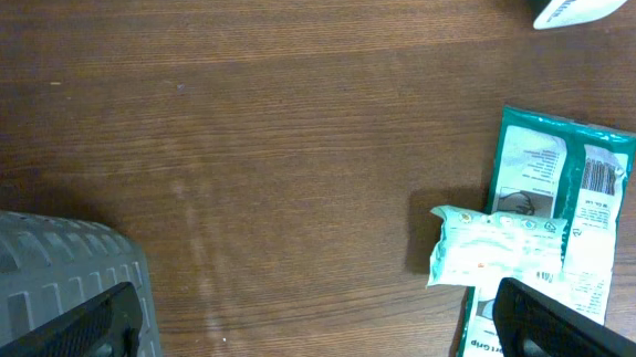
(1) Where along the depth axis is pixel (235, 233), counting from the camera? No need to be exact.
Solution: 0.36 m
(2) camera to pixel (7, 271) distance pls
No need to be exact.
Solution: 0.17 m
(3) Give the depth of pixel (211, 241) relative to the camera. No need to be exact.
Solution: 0.36 m
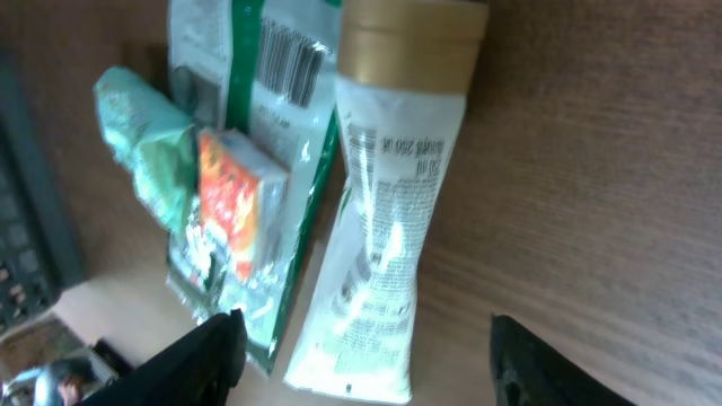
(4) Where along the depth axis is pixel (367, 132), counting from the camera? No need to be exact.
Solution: 0.12 m
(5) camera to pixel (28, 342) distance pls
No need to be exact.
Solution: 2.02 m
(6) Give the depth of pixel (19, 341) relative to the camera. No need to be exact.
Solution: 2.03 m
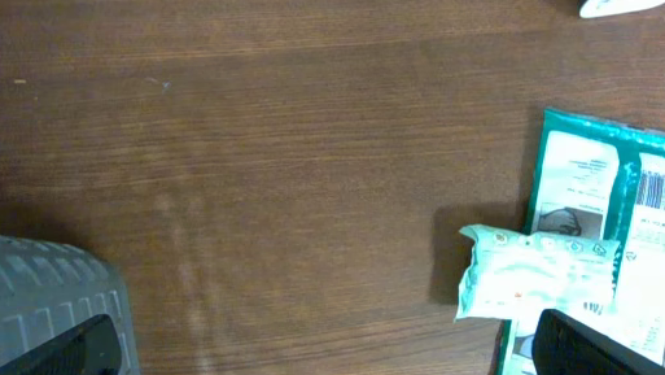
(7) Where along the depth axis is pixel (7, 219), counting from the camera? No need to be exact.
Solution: 0.35 m
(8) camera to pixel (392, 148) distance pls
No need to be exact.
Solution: 0.37 m
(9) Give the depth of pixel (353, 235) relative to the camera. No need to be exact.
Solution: 0.36 m
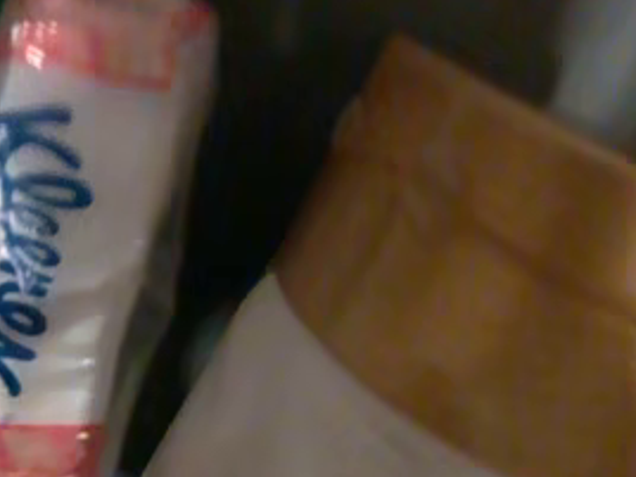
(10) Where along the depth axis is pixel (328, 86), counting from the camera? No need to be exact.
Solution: 0.09 m
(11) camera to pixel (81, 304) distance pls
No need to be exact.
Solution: 0.07 m
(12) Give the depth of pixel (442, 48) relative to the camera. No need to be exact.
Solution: 0.09 m
